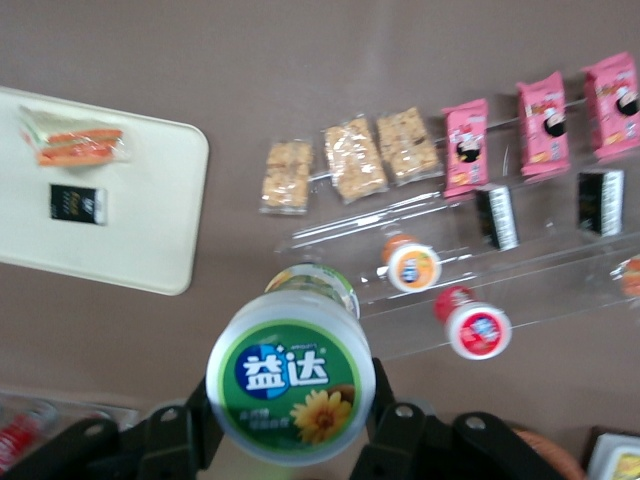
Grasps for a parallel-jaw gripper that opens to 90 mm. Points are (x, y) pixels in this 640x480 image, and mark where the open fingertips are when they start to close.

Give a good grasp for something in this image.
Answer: [[383, 283], [434, 242]]

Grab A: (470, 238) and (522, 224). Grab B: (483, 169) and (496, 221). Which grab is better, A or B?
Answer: A

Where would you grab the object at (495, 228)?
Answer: [[463, 223], [520, 204]]

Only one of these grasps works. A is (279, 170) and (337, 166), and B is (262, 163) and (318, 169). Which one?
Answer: B

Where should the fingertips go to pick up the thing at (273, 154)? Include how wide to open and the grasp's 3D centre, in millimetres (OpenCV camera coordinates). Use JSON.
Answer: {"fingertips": [[261, 172], [317, 179]], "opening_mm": 82, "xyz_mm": [-51, -94, 559]}

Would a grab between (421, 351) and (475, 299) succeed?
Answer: No

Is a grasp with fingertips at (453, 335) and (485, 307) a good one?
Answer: No

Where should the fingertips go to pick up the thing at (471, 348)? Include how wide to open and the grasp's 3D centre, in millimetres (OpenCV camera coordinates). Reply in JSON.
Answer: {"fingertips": [[440, 345], [499, 297]], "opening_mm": 78, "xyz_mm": [152, 85, 402]}

